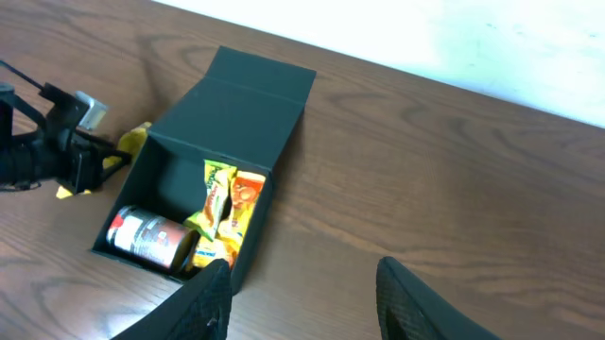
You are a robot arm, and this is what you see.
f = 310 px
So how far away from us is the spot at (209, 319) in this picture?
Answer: I'd say 3.2in.
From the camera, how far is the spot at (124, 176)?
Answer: Approximately 20.5in.
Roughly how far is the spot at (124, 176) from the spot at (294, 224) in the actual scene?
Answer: About 11.9in apart.
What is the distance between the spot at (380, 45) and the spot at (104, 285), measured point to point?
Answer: approx 24.3in
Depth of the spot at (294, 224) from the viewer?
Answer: The camera is 19.6in from the spot at (294, 224).
